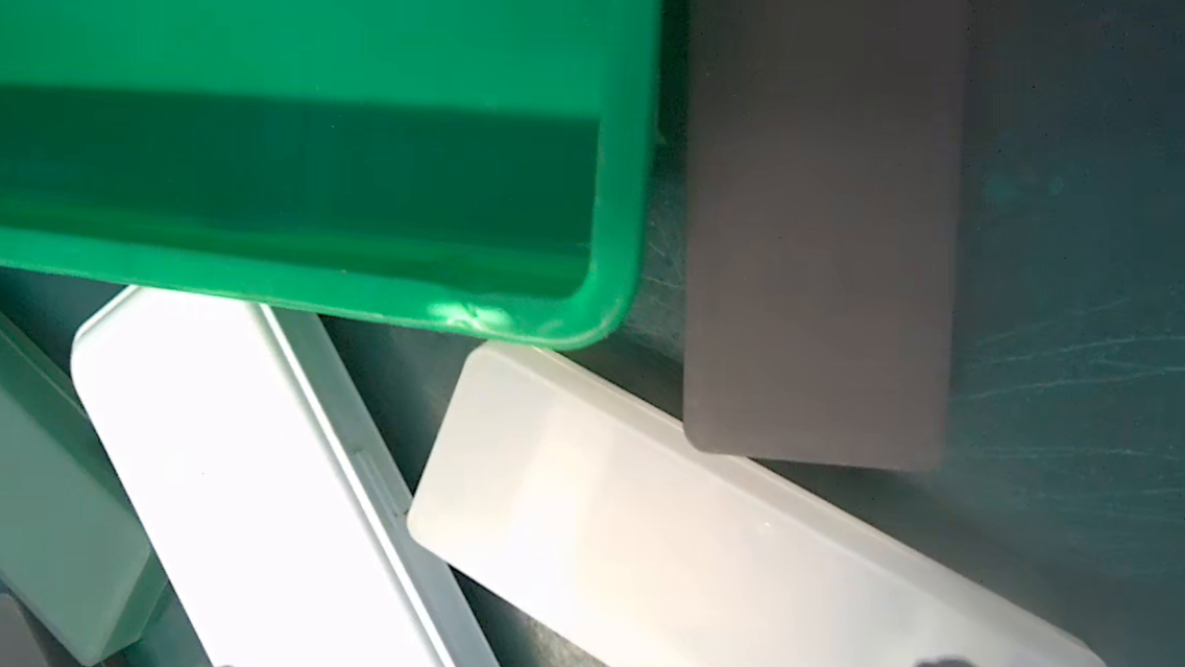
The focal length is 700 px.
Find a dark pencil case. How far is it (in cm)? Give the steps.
Location: (821, 161)
Edge pixels: (688, 94), (965, 99)
Size in pixels = √((965 − 688)² + (99 − 94)²) = 277 px
Physical size ≈ 6.5 cm
Depth = focal length × physical size ÷ size in pixels = 700 × 6.5 ÷ 277 = 16.4 cm
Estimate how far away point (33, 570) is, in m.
0.28
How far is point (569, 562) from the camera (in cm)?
21.7
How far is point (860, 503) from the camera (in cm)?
21.0
